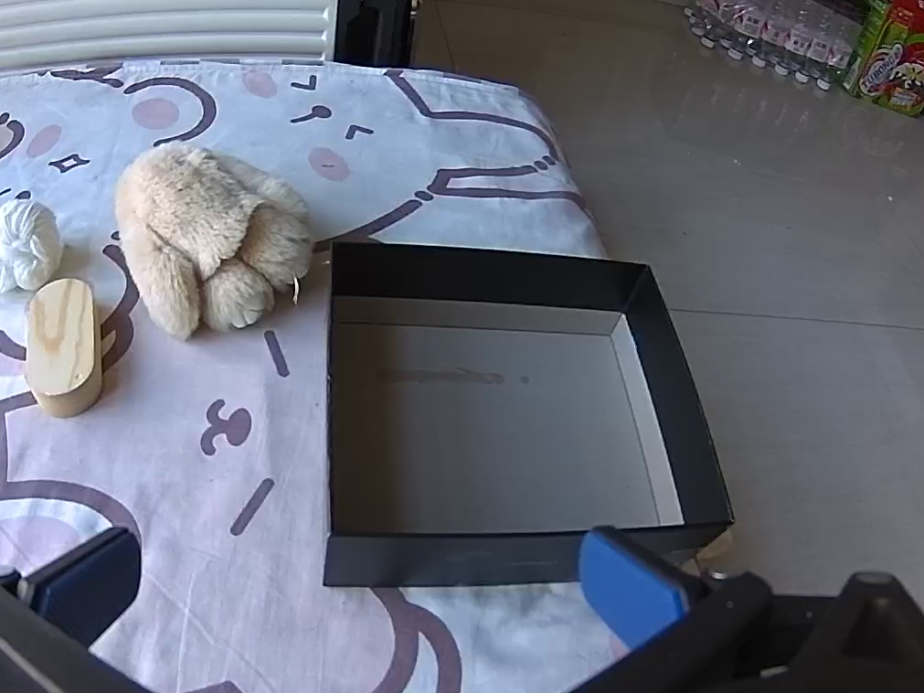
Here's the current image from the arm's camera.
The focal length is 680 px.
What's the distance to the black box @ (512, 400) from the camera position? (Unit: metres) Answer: 0.411 m
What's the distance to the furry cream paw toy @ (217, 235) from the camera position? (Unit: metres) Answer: 0.398 m
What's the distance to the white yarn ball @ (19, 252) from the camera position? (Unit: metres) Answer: 0.415 m
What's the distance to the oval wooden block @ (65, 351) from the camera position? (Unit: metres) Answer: 0.384 m
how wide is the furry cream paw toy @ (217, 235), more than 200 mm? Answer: No
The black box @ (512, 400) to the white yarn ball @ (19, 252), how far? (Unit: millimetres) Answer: 338 mm
